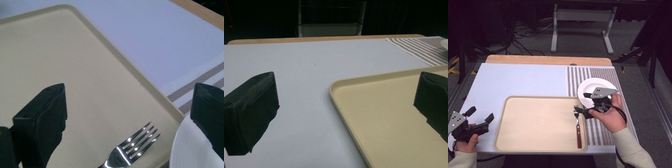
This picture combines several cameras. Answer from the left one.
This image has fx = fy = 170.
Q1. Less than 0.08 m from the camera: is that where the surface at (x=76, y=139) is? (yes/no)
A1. no

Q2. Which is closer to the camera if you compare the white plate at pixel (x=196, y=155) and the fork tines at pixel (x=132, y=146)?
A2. the white plate

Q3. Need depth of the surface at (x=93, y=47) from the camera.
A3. about 304 mm

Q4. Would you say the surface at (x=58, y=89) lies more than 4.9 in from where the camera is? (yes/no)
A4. no

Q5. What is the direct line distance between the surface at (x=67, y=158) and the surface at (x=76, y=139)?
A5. about 23 mm

